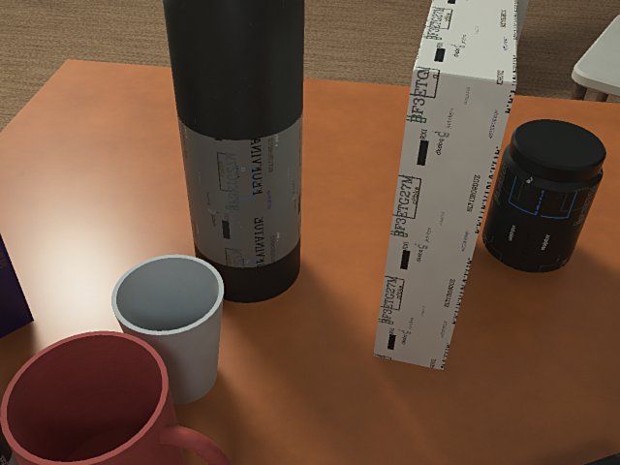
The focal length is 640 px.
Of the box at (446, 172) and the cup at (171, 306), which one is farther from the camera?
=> The cup.
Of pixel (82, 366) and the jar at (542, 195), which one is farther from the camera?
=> The jar at (542, 195).
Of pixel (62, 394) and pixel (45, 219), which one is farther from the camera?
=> Pixel (45, 219).
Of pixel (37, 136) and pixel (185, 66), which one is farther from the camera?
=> Pixel (37, 136).
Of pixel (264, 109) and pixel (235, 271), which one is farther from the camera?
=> Pixel (235, 271).
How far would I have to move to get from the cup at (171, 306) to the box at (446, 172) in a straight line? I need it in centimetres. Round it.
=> 22 cm.
